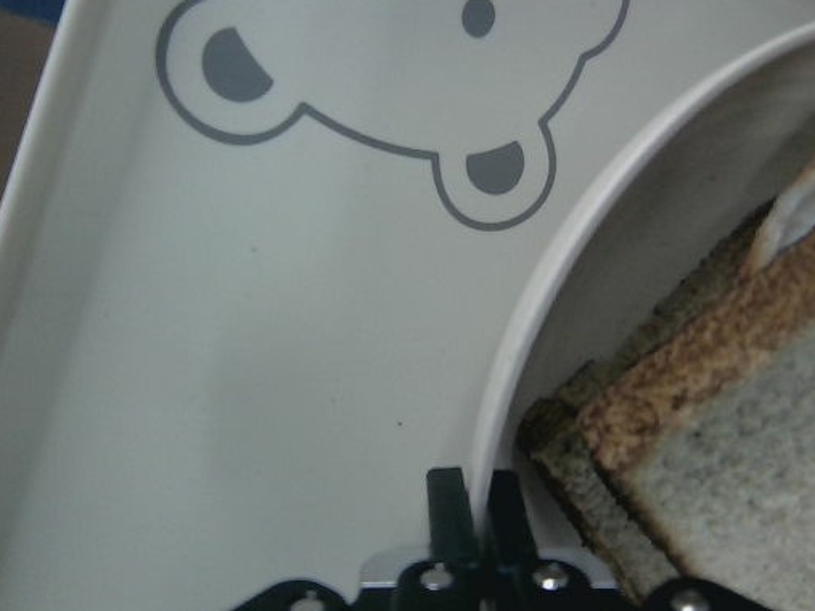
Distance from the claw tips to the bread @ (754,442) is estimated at 2.5 in.
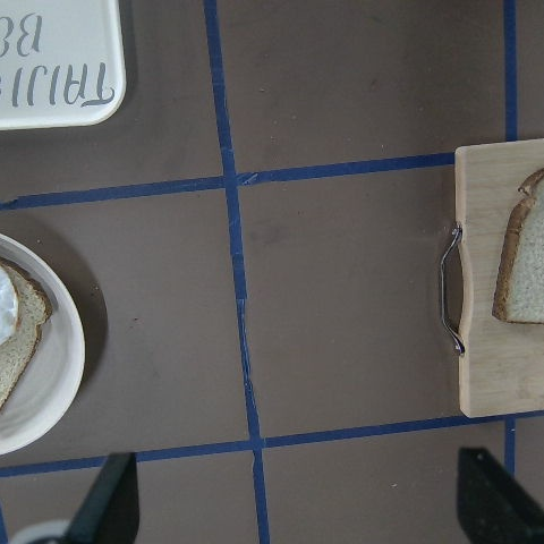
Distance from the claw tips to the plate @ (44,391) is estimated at 14.0 in.
